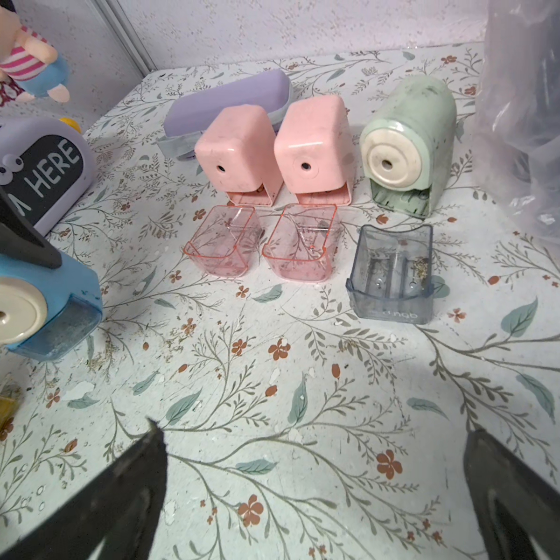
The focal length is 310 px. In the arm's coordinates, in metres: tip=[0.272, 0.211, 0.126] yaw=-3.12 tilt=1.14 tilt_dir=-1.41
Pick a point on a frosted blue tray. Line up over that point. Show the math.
Frosted blue tray: pixel (60, 336)
Spot straight below the gripper: (375, 491)
Gap right in the picture ≈ -0.213 m
Gap up in the picture ≈ 0.088 m
Picture right, in the arm's axes = (cos(yaw), sin(yaw)) = (cos(-3.12), sin(-3.12)) = (-1.000, -0.022)
Picture up, in the arm's axes = (-sin(yaw), cos(yaw)) = (0.022, -1.000)
Move = gap right × picture right + gap up × picture up = -0.213 × (-1.000, -0.022) + 0.088 × (0.022, -1.000) = (0.215, -0.083) m
New position = tip + move = (0.272, 0.211) + (0.215, -0.083) = (0.487, 0.128) m
Distance to move = √(0.215² + (-0.083)²) = 0.230 m
Lined up before moving (within 0.02 m)? 0.230 ≥ 0.02, so no
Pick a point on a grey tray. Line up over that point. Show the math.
Grey tray: pixel (390, 300)
Spot straight below the gripper: (375, 491)
Gap right in the picture ≈ 0.025 m
Gap up in the picture ≈ 0.097 m
Picture right, in the arm's axes = (cos(yaw), sin(yaw)) = (cos(-3.12), sin(-3.12)) = (-1.000, -0.022)
Picture up, in the arm's axes = (-sin(yaw), cos(yaw)) = (0.022, -1.000)
Move = gap right × picture right + gap up × picture up = 0.025 × (-1.000, -0.022) + 0.097 × (0.022, -1.000) = (-0.023, -0.098) m
New position = tip + move = (0.272, 0.211) + (-0.023, -0.098) = (0.249, 0.113) m
Distance to move = √((-0.023)² + (-0.098)²) = 0.101 m
Lined up before moving (within 0.02 m)? 0.101 ≥ 0.02, so no
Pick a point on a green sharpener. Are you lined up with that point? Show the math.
Green sharpener: pixel (407, 144)
Spot straight below the gripper: (375, 491)
Gap right in the picture ≈ 0.053 m
Gap up in the picture ≈ 0.177 m
Picture right, in the arm's axes = (cos(yaw), sin(yaw)) = (cos(-3.12), sin(-3.12)) = (-1.000, -0.022)
Picture up, in the arm's axes = (-sin(yaw), cos(yaw)) = (0.022, -1.000)
Move = gap right × picture right + gap up × picture up = 0.053 × (-1.000, -0.022) + 0.177 × (0.022, -1.000) = (-0.049, -0.178) m
New position = tip + move = (0.272, 0.211) + (-0.049, -0.178) = (0.223, 0.033) m
Distance to move = √((-0.049)² + (-0.178)²) = 0.185 m
Lined up (within 0.02 m)? 0.185 ≥ 0.02, so no
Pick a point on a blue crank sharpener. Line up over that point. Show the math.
Blue crank sharpener: pixel (18, 296)
Spot straight below the gripper: (375, 491)
Gap right in the picture ≈ -0.197 m
Gap up in the picture ≈ 0.090 m
Picture right, in the arm's axes = (cos(yaw), sin(yaw)) = (cos(-3.12), sin(-3.12)) = (-1.000, -0.022)
Picture up, in the arm's axes = (-sin(yaw), cos(yaw)) = (0.022, -1.000)
Move = gap right × picture right + gap up × picture up = -0.197 × (-1.000, -0.022) + 0.090 × (0.022, -1.000) = (0.199, -0.086) m
New position = tip + move = (0.272, 0.211) + (0.199, -0.086) = (0.471, 0.125) m
Distance to move = √(0.199² + (-0.086)²) = 0.217 m
Lined up before moving (within 0.02 m)? 0.217 ≥ 0.02, so no
